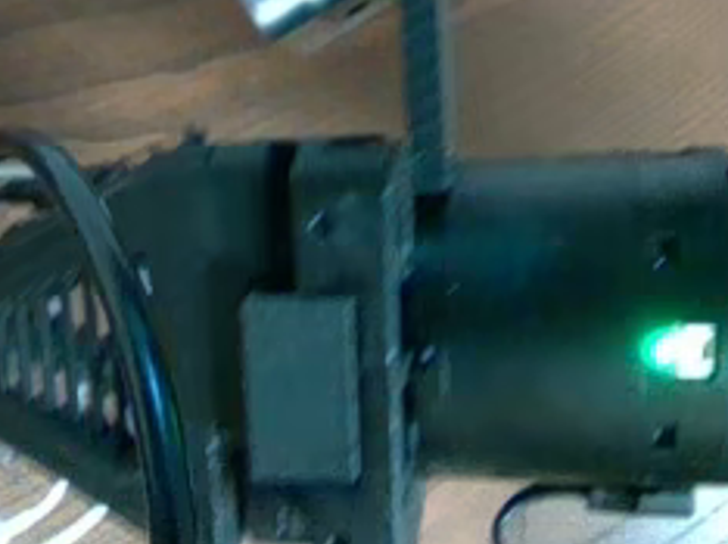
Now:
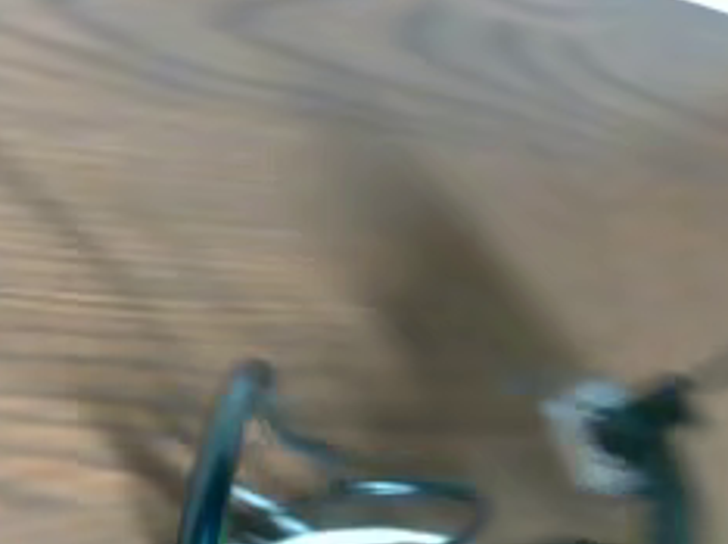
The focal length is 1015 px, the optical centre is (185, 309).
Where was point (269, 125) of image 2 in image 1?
out of view
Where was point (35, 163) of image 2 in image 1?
out of view
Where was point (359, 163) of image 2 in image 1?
out of view
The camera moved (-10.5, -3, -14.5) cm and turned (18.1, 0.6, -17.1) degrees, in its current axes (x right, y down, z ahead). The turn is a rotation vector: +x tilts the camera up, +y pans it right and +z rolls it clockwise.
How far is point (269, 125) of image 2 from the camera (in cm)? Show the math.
In image 1: out of view, so can't triangulate
Depth by eye ≈ 53.6 cm
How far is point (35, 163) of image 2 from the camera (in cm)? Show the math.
In image 1: out of view, so can't triangulate
Depth by eye ≈ 45.5 cm
